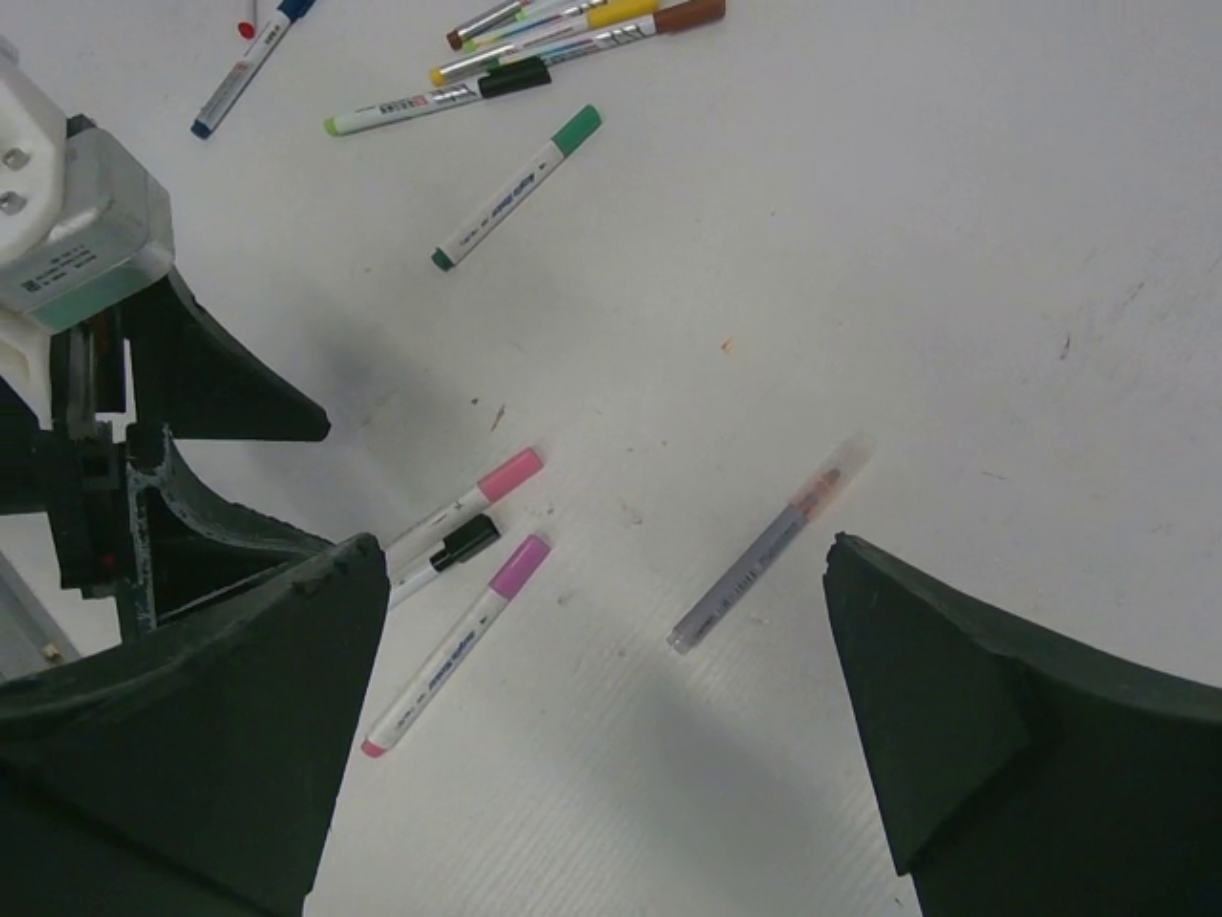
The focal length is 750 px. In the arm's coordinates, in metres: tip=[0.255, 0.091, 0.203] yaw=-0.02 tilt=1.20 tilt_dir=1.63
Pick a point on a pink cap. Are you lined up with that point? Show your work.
Pink cap: pixel (506, 583)
Spot straight below the gripper: (697, 632)
Error right in the picture ≈ -0.087 m
Error up in the picture ≈ 0.024 m
Picture right, in the arm's axes = (cos(yaw), sin(yaw)) = (cos(-0.02), sin(-0.02)) = (1.000, -0.020)
Picture up, in the arm's axes = (-sin(yaw), cos(yaw)) = (0.020, 1.000)
Move = error right × picture right + error up × picture up = -0.087 × (1.000, -0.020) + 0.024 × (0.020, 1.000) = (-0.087, 0.026) m
Target = tip + move = (0.255, 0.091) + (-0.087, 0.026) = (0.168, 0.117) m
Length of the move = √((-0.087)² + 0.026²) = 0.091 m
Lined up (within 0.02 m)? 0.091 ≥ 0.02, so no
